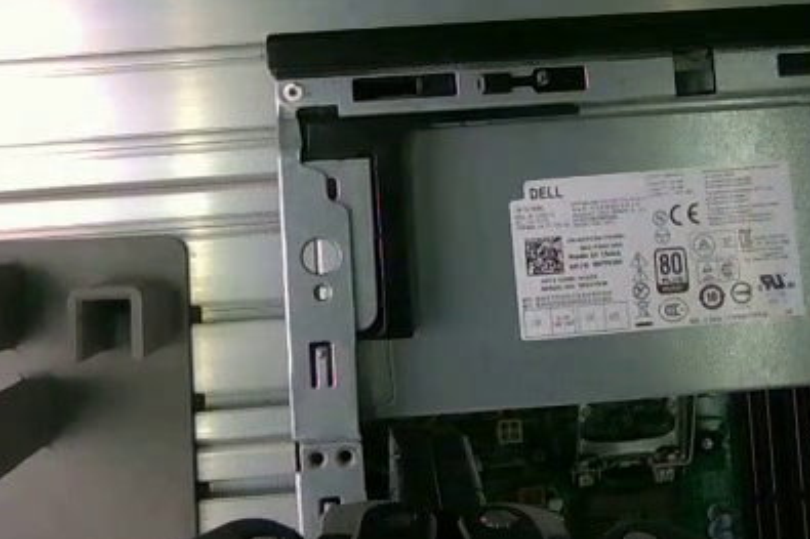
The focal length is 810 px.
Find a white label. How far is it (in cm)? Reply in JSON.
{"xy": [649, 251], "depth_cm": 21.7}
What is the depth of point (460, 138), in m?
0.217
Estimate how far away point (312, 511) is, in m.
0.196
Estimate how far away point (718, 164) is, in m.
0.219
